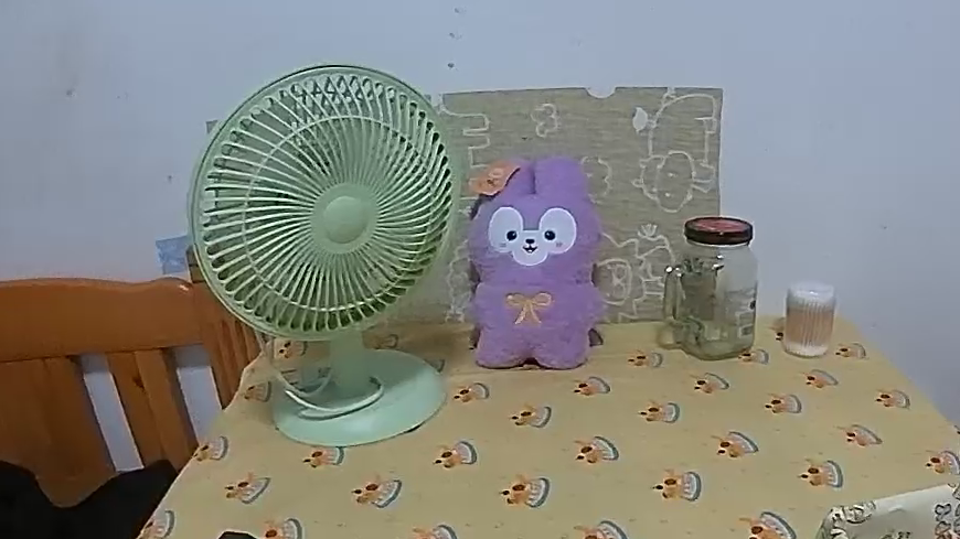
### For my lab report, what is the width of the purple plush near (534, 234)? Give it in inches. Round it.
Around 5in

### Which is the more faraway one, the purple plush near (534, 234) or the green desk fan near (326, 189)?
The purple plush

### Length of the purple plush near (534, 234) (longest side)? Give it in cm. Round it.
Around 22cm

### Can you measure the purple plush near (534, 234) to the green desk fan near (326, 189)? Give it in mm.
Around 270mm

